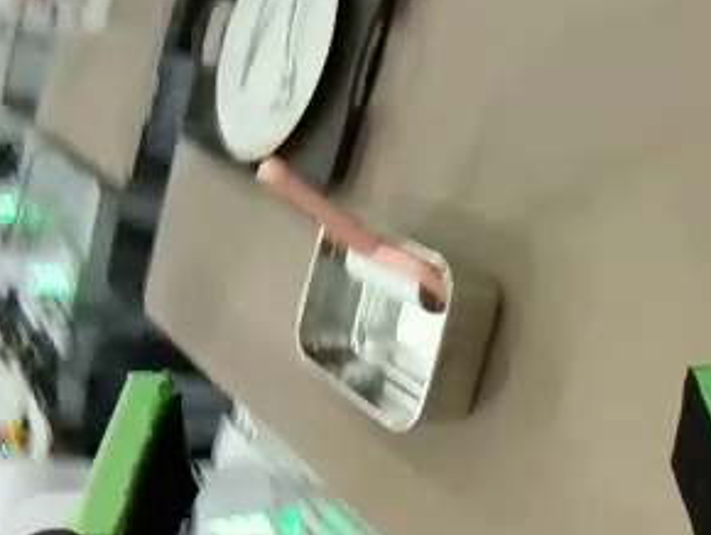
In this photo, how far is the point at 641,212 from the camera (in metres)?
0.529

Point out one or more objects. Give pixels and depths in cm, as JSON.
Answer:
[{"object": "plate", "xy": [253, 69], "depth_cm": 98.7}]

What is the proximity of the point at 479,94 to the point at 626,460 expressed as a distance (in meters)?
0.304

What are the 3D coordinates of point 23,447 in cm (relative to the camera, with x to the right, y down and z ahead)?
(-89.0, 49.4, 224.7)

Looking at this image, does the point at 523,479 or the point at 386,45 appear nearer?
the point at 523,479

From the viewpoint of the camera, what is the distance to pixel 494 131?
651 millimetres

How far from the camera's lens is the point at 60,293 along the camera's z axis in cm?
206.0

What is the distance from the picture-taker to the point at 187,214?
112.1 cm

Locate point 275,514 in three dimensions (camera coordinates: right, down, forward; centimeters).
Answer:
(-10.4, 31.4, 110.4)

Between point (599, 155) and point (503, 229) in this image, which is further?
point (503, 229)

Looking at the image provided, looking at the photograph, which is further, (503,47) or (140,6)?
(140,6)

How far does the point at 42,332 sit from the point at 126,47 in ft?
2.422

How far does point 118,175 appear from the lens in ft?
6.657

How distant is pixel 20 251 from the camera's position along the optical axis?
2142 millimetres

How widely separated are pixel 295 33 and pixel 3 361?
1978mm

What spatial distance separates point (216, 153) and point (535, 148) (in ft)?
1.699

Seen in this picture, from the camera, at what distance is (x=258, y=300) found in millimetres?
927

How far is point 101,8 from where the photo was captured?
7.357 feet
